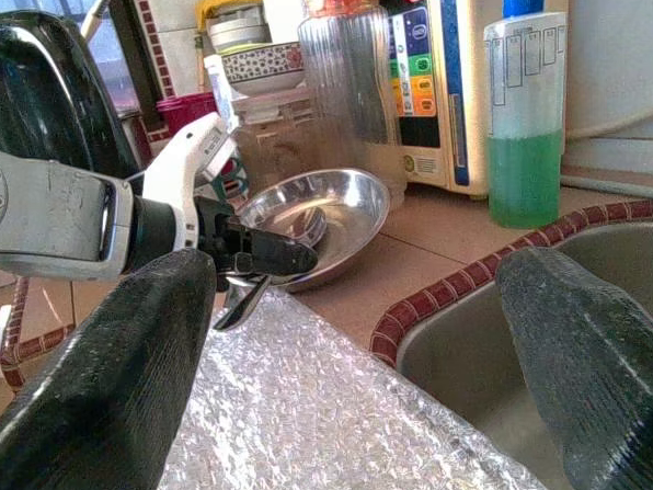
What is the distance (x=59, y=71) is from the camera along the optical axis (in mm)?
398

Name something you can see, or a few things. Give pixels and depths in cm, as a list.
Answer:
- spoon [239,299]: 30.2 cm
- bubble wrap [338,436]: 19.2 cm
- steel bowl [331,226]: 39.5 cm

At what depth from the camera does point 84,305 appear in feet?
1.399

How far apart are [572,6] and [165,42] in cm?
69.5

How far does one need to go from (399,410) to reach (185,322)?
0.147 m

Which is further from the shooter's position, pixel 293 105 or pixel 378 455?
pixel 293 105

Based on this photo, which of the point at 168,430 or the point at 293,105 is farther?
the point at 293,105

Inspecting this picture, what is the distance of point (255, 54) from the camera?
1.573ft

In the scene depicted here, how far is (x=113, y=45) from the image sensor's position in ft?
2.717

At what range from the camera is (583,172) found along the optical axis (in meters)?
0.490

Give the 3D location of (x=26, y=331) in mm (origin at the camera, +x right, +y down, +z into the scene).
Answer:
(-271, 78, 393)

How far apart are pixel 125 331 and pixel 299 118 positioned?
461 mm

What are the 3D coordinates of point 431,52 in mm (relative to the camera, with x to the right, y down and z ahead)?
(100, -185, 417)

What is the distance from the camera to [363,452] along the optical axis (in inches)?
7.15

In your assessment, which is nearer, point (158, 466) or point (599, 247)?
point (158, 466)

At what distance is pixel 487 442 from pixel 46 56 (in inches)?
18.20

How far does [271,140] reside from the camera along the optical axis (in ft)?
1.630

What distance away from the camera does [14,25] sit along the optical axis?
392mm
